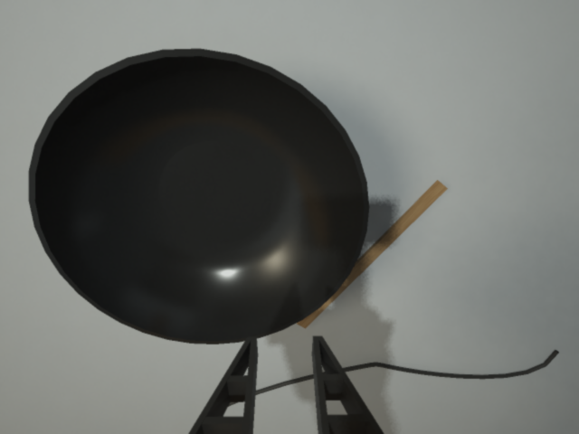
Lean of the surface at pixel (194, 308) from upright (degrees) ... 35
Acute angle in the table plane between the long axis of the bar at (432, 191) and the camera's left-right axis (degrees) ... 52
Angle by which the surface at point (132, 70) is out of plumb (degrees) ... 23
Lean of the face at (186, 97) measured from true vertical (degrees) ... 50
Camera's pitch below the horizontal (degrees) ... 61
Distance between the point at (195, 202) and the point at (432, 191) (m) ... 0.163
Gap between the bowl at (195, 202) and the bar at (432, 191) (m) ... 0.046
